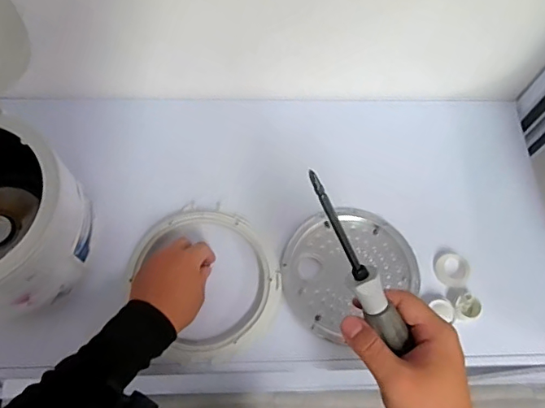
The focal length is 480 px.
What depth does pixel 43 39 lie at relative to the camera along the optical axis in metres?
0.608

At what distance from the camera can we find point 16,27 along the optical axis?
437 mm

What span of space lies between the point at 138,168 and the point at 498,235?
559mm

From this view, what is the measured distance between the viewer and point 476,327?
72.6 centimetres

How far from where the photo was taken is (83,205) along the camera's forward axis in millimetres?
552

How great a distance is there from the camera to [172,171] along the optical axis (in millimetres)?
746

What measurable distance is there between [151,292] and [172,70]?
0.349m

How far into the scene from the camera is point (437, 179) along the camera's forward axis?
775 millimetres

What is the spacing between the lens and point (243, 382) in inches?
56.55

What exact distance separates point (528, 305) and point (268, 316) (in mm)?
384

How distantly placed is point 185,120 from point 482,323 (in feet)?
1.800

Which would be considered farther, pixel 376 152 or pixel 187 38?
pixel 376 152

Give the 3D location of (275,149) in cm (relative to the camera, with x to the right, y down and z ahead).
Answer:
(0.5, -8.8, 78.2)

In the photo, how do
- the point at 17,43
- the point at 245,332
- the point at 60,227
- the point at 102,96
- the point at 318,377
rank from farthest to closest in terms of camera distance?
the point at 318,377
the point at 102,96
the point at 245,332
the point at 60,227
the point at 17,43

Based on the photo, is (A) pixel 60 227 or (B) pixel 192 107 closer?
(A) pixel 60 227

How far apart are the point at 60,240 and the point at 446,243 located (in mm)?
565

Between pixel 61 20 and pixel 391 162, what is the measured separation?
525 millimetres

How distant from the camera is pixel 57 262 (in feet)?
1.724

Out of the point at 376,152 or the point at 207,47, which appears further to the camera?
the point at 376,152

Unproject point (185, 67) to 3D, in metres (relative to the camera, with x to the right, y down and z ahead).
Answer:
(-0.132, -0.207, 0.724)

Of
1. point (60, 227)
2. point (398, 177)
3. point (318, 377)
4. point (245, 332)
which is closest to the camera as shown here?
point (60, 227)

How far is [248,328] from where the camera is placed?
1.985 feet

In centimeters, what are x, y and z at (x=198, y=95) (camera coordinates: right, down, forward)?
(-11.5, -17.0, 75.1)
